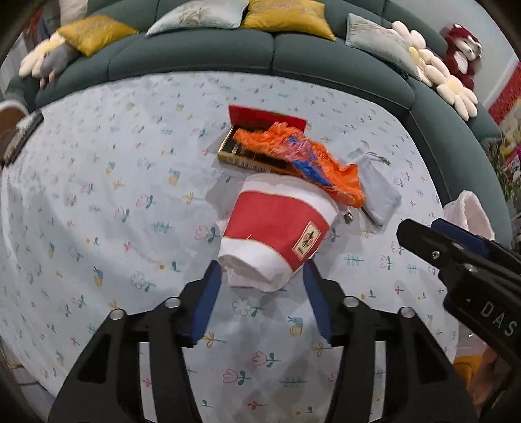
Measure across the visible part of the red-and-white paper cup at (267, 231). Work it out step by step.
Physical size: about 7.1 cm
Endpoints: (230, 216), (314, 252)
Size in the image = sqrt((314 - 230)^2 + (252 - 216)^2) = 91 px
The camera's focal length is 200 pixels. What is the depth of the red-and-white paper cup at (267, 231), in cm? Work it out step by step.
Distance from the camera = focal length * physical size / size in the image = 200 * 7.1 / 91 = 15.6 cm
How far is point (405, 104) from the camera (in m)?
0.659
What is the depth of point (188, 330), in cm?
6.2
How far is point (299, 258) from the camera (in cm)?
13.9
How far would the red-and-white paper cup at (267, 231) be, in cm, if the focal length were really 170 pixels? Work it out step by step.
Distance from the camera = focal length * physical size / size in the image = 170 * 7.1 / 91 = 13.3 cm
